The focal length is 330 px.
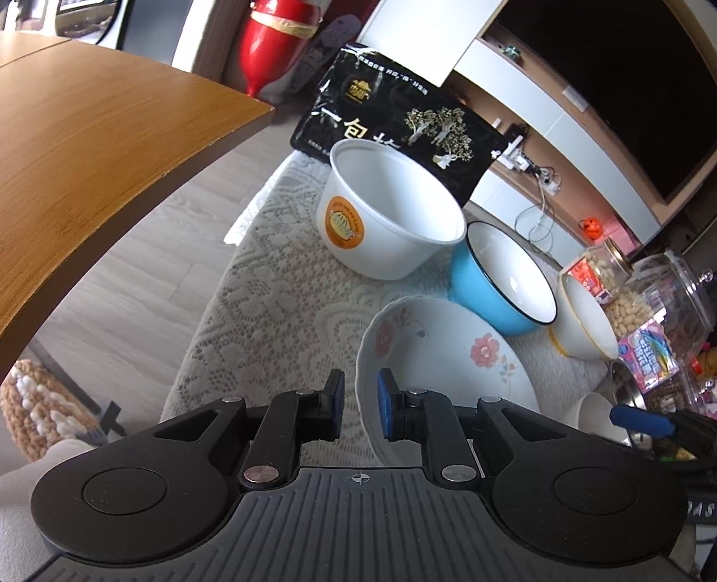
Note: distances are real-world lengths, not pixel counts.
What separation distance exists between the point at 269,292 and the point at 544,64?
6.282 feet

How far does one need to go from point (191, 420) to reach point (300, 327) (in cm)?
17.3

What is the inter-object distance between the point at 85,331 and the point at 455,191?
0.696 m

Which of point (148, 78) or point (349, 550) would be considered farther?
point (148, 78)

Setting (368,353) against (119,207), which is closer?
(119,207)

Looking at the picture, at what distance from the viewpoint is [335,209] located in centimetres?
28.0

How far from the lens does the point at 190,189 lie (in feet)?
2.770

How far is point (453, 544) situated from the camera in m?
0.041

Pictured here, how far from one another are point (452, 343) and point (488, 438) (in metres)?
0.222

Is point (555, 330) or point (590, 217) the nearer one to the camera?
point (555, 330)

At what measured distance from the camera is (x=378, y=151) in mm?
341

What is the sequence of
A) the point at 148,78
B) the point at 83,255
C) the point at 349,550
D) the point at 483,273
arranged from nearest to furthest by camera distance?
the point at 349,550, the point at 83,255, the point at 148,78, the point at 483,273

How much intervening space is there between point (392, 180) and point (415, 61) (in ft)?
4.409

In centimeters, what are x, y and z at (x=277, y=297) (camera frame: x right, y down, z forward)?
(-6.3, 0.2, 25.3)

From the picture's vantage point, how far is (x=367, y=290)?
12.30 inches

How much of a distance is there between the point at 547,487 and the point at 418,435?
0.167ft

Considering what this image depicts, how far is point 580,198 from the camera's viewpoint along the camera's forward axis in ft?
6.294

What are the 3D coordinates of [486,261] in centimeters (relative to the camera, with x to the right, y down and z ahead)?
(15.3, -4.1, 38.2)

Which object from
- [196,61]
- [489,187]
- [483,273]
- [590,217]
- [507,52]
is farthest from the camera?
[590,217]

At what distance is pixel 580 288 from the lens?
466 millimetres

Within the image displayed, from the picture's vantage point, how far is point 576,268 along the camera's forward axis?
1.832 feet

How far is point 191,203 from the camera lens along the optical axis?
81.6 cm

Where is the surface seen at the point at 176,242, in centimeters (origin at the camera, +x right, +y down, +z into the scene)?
(-44.5, -12.8, 72.2)
